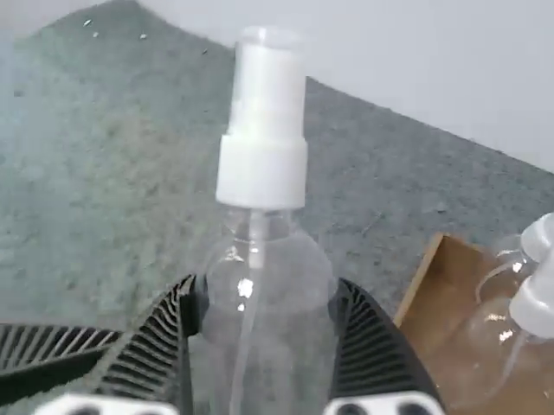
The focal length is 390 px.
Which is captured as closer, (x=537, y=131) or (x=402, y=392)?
(x=402, y=392)

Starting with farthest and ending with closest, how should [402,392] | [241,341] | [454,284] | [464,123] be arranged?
[464,123] > [454,284] > [241,341] > [402,392]

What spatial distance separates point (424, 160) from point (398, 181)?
5.5 cm

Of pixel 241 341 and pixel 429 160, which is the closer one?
pixel 241 341

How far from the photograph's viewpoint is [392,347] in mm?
92

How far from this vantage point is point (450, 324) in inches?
13.54

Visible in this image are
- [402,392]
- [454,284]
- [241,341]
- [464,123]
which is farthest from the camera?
[464,123]

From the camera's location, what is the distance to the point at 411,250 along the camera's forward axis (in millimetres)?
411

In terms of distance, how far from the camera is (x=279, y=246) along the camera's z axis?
4.54 inches

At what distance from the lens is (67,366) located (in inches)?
5.25

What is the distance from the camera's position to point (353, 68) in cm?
56.5

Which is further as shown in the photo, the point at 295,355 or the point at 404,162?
the point at 404,162

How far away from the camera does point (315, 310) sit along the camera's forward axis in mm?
121

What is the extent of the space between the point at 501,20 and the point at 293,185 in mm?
439

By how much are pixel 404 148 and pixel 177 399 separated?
46.3 centimetres

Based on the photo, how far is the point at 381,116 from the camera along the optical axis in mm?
530

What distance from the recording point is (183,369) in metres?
0.090

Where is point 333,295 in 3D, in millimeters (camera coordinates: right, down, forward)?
(16, 28, 124)

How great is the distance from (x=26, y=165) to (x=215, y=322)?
45.6 cm

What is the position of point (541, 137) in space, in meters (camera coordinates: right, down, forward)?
(0.315, -0.087, 0.480)

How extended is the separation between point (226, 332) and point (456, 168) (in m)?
0.435

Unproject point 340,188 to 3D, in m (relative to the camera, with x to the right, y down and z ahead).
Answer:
(0.065, -0.024, 0.449)

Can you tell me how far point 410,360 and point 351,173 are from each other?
1.263 ft
